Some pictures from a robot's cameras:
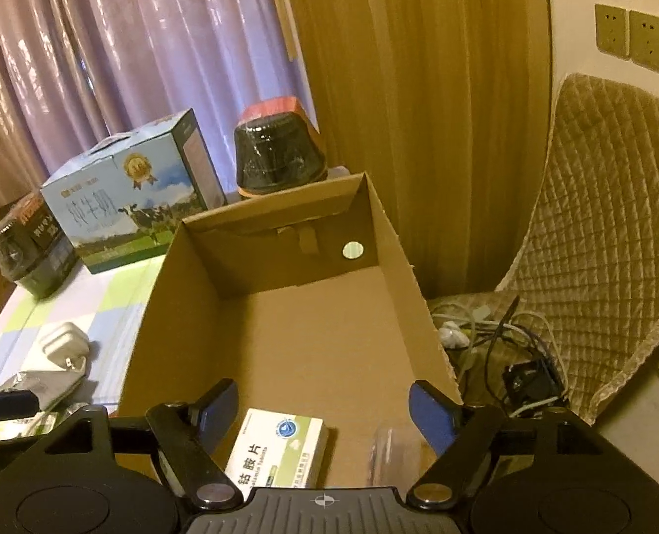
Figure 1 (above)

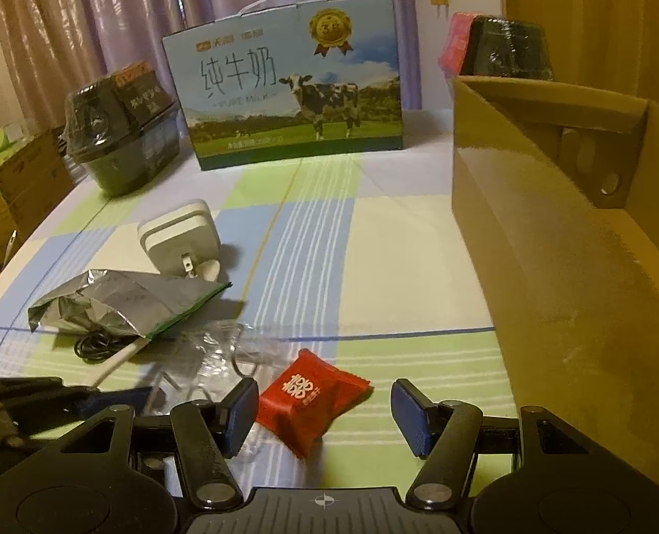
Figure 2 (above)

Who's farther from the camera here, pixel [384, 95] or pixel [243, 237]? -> pixel [384, 95]
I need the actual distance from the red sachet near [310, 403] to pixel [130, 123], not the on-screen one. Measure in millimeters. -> 434
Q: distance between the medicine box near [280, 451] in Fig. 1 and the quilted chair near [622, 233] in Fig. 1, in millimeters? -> 561
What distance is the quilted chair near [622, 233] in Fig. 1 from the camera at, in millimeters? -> 441
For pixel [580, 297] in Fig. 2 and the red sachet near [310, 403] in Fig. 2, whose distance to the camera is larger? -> red sachet near [310, 403] in Fig. 2
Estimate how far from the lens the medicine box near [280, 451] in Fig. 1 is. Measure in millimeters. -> 271
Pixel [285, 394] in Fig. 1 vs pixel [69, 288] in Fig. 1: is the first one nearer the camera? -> yes
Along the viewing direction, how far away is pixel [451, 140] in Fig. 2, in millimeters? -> 457
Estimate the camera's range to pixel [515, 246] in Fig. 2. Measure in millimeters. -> 174
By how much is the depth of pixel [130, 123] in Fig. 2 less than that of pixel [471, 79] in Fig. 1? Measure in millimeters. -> 190
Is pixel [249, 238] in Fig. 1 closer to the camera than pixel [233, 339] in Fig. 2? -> no
